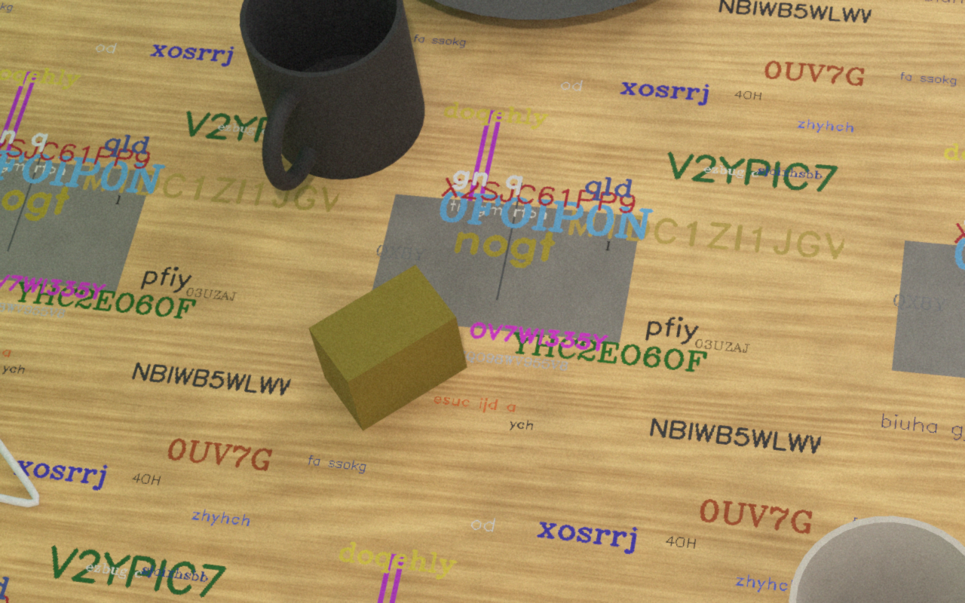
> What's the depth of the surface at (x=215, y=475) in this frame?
1.109 metres.
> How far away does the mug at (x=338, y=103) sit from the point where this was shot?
Around 1.142 metres.
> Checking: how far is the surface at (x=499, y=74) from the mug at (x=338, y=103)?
Estimated: 0.119 metres.
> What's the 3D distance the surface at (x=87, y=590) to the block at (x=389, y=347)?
Somewhere around 0.189 metres.
